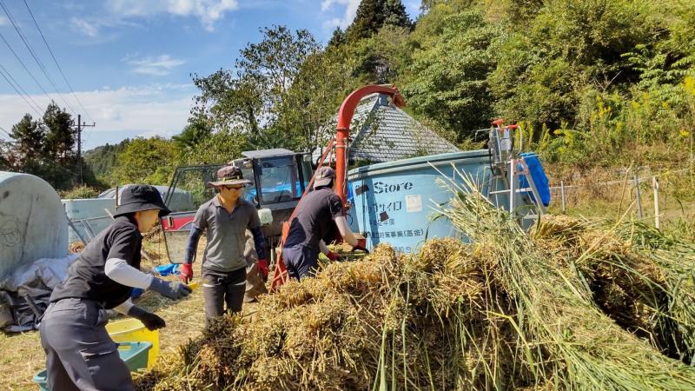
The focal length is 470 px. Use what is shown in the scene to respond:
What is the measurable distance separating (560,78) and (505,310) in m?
17.4

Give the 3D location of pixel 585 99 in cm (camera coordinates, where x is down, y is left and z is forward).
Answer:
(-329, -814, 1625)

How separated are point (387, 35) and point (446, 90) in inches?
652

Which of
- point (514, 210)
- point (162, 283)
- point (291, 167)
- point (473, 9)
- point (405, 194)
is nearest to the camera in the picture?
point (162, 283)

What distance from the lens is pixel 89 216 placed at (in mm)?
13688

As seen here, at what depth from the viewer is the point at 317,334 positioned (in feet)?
7.54

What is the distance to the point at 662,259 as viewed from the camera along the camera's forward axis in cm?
312

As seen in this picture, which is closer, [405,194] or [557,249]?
[557,249]

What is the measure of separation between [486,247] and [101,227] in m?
11.9

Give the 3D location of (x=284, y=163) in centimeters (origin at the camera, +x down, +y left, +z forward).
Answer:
(-54, 107, 809)

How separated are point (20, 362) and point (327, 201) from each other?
3.84m

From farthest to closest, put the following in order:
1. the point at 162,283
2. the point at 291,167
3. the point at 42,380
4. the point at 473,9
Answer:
the point at 473,9 > the point at 291,167 > the point at 42,380 > the point at 162,283

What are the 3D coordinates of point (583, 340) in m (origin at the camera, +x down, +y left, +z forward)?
(0.69, -1.12, 2.25)

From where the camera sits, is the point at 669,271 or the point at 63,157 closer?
the point at 669,271

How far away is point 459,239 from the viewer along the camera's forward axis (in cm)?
302

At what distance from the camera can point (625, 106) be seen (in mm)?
15305

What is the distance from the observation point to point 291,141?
13172mm

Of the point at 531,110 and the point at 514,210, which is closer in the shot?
the point at 514,210

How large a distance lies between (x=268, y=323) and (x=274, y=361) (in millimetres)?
194

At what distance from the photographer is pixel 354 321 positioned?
7.85ft

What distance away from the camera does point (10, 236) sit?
6.60 metres

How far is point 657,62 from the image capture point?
1555cm

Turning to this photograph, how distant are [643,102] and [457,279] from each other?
50.0 ft
